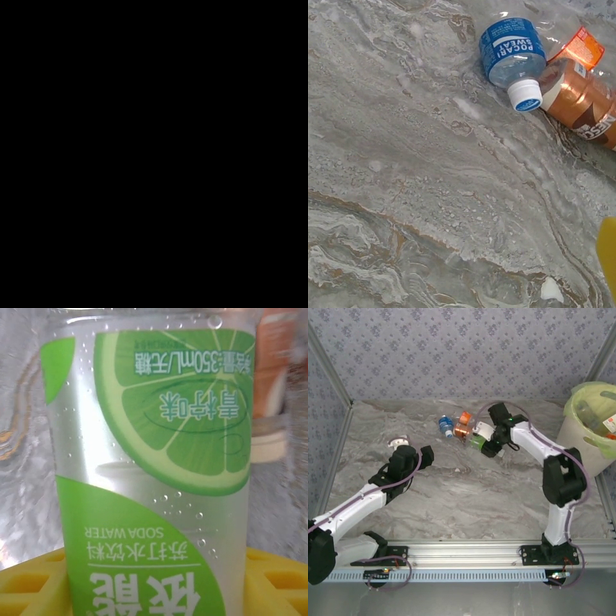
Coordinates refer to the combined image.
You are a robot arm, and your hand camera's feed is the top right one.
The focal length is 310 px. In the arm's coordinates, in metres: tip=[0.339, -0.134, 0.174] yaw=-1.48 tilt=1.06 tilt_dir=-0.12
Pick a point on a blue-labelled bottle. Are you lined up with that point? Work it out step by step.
Blue-labelled bottle: pixel (513, 53)
Spot straight below the gripper: (366, 282)
Gap right in the picture ≈ 0.108 m
Gap up in the picture ≈ 0.198 m
Picture right, in the arm's axes = (cos(yaw), sin(yaw)) = (cos(-1.48), sin(-1.48)) = (0.091, -0.996)
Picture up, in the arm's axes = (-sin(yaw), cos(yaw)) = (0.996, 0.091)
Move = gap right · picture right + gap up · picture up = 0.108 · (0.091, -0.996) + 0.198 · (0.996, 0.091) = (0.207, -0.090) m
New position = tip + move = (0.339, -0.134) + (0.207, -0.090) = (0.546, -0.224) m
Length of the move = √(0.207² + (-0.090)²) = 0.226 m
Lined up (within 0.02 m)? 0.226 ≥ 0.02, so no
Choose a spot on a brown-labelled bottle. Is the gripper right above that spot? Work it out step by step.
Brown-labelled bottle: pixel (588, 113)
Spot straight below the gripper: (366, 282)
Gap right in the picture ≈ 0.194 m
Gap up in the picture ≈ 0.152 m
Picture right, in the arm's axes = (cos(yaw), sin(yaw)) = (cos(-1.48), sin(-1.48)) = (0.091, -0.996)
Picture up, in the arm's axes = (-sin(yaw), cos(yaw)) = (0.996, 0.091)
Move = gap right · picture right + gap up · picture up = 0.194 · (0.091, -0.996) + 0.152 · (0.996, 0.091) = (0.169, -0.179) m
New position = tip + move = (0.339, -0.134) + (0.169, -0.179) = (0.508, -0.313) m
Length of the move = √(0.169² + (-0.179)²) = 0.246 m
Lined up (within 0.02 m)? 0.246 ≥ 0.02, so no
